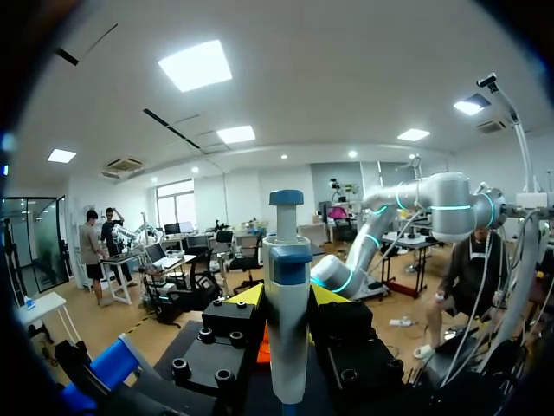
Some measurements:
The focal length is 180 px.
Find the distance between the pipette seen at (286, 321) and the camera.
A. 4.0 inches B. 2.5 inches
A
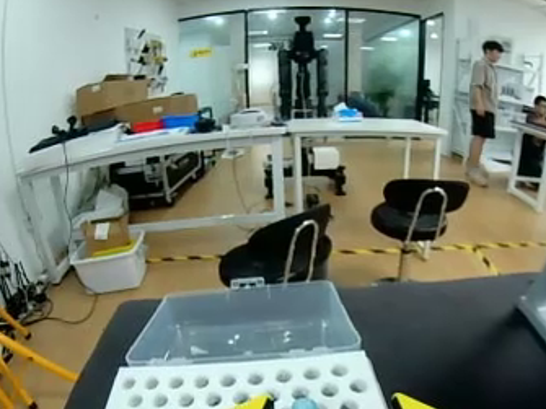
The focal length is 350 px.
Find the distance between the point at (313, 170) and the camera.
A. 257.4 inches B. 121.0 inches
B
